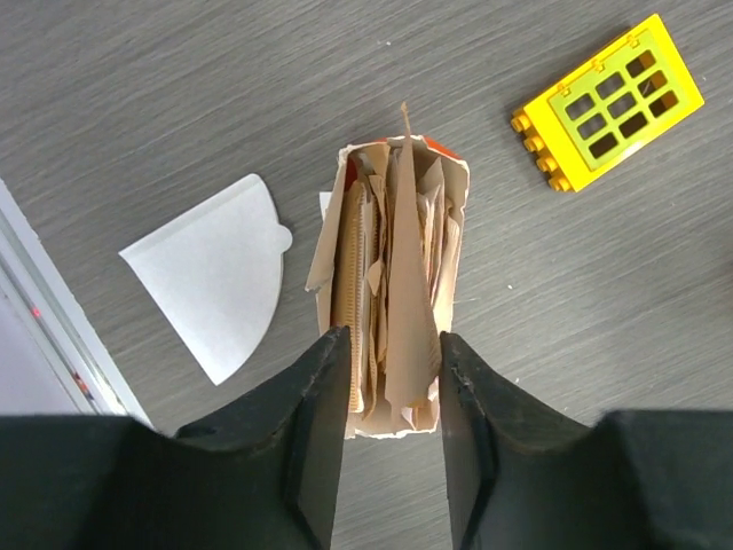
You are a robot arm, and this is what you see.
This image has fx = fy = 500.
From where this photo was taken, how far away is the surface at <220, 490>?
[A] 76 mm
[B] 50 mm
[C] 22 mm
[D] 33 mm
B
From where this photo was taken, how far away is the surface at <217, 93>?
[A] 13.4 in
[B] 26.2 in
A
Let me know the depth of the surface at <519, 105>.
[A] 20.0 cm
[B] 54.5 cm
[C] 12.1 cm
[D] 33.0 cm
D
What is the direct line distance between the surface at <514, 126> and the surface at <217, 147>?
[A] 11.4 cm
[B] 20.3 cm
B
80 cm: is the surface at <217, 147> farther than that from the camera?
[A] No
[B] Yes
A
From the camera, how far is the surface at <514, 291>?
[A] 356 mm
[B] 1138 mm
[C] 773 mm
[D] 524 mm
A
